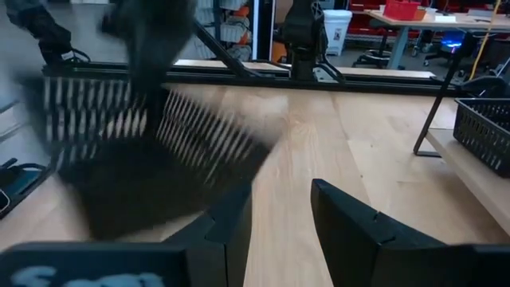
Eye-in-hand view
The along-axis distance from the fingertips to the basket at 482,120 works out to 187 millimetres.
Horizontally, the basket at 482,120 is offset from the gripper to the right.
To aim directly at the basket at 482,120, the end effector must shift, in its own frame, down.
